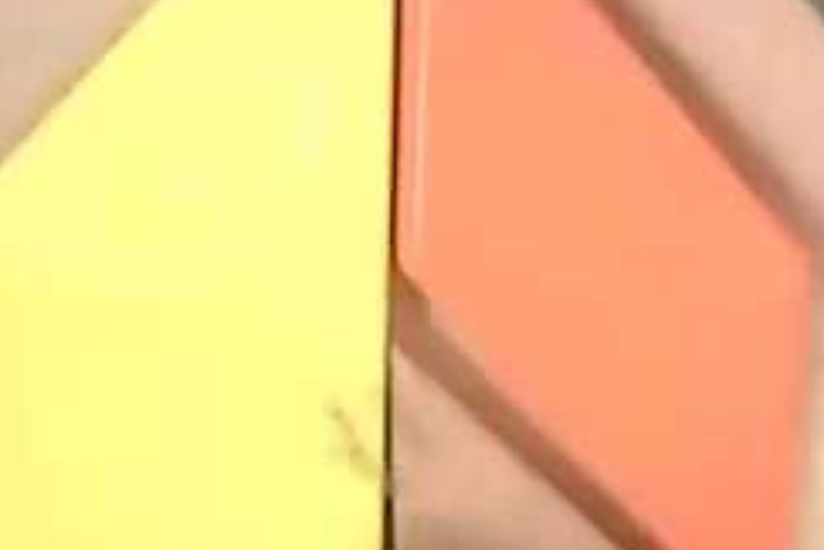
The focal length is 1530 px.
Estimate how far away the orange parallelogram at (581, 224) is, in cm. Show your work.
Real size ≈ 3.0 cm
Edge pixels: (445, 341), (697, 125)
Apparent size = √((697 - 445)² + (341 - 125)²) = 332 px
Depth = focal length · real size / apparent size = 1530 · 3.0 / 332 = 13.8 cm
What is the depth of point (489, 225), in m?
0.139
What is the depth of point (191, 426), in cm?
14.1
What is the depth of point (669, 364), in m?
0.145
